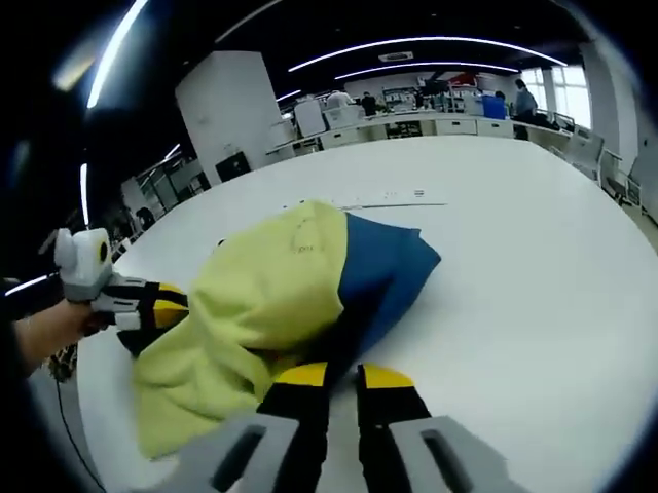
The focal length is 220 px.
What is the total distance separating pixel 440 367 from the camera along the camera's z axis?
10.9 centimetres

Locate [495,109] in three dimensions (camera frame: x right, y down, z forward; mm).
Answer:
(1511, -1509, 1291)

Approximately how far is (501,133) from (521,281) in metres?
2.141

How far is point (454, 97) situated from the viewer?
3.402 m

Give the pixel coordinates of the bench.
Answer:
[535,277]

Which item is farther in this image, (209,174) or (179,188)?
(179,188)

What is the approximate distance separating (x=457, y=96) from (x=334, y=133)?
410.6cm

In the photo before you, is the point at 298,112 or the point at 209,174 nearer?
the point at 298,112

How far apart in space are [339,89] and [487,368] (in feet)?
21.708

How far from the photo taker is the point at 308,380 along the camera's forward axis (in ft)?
0.281

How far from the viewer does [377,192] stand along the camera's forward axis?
33.0cm

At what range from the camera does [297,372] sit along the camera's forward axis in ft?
0.302

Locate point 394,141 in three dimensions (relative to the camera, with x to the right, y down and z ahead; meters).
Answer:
(0.199, -0.451, 0.689)

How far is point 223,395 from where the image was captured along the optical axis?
0.356ft

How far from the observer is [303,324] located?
109 millimetres

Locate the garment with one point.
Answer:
(278,298)

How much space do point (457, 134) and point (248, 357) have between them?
85.53 inches

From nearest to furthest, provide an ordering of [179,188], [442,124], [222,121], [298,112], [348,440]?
1. [348,440]
2. [442,124]
3. [298,112]
4. [222,121]
5. [179,188]

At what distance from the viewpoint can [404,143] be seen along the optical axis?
63.0 cm
